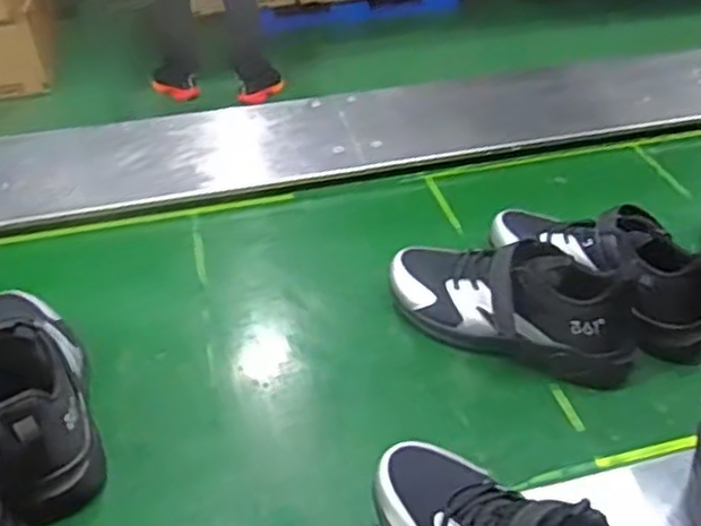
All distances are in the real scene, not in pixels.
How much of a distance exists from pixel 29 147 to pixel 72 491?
651 millimetres

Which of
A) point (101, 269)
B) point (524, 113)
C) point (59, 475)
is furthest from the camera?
point (524, 113)

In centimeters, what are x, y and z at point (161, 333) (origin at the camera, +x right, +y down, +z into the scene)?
(-21.1, 7.9, 87.0)

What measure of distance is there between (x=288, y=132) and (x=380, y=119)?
0.466ft

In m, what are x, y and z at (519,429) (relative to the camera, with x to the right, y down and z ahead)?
(0.163, 0.160, 0.738)

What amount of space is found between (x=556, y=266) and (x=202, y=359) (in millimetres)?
384

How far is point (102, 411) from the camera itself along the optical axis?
0.78 metres

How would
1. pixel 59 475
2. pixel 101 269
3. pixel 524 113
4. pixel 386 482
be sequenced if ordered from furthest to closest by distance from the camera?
pixel 524 113, pixel 101 269, pixel 59 475, pixel 386 482

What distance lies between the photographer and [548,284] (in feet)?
2.51

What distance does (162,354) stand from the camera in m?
0.84

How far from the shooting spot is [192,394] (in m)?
0.80

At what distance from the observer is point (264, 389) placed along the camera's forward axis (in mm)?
796

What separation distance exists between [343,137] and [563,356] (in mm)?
537

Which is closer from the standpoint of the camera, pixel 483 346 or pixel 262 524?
pixel 262 524

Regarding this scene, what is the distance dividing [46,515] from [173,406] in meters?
0.16

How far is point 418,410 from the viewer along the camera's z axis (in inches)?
30.10

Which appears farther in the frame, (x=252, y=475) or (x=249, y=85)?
(x=249, y=85)

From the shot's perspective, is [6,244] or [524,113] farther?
[524,113]

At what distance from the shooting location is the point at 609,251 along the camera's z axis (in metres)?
0.81

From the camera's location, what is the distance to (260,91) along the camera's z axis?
9.328 feet

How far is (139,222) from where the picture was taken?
1059mm

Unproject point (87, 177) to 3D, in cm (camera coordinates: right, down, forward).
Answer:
(-37.4, -12.2, 111.9)

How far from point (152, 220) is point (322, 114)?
1.075 ft
